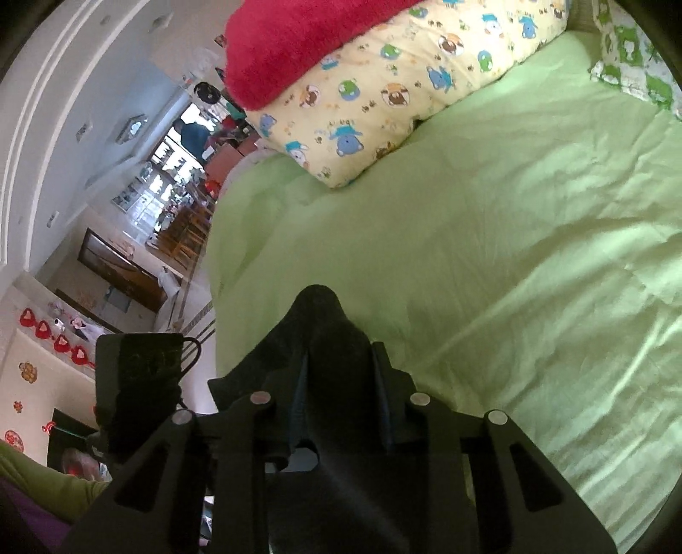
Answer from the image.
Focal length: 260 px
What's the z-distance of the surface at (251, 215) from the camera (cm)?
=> 35.5
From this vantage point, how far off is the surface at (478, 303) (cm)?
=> 13.7
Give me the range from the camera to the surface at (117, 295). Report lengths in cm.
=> 328.7
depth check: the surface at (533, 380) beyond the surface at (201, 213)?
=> nope
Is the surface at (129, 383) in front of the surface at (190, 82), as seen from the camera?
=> yep
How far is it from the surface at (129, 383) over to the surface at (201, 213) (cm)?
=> 427.8
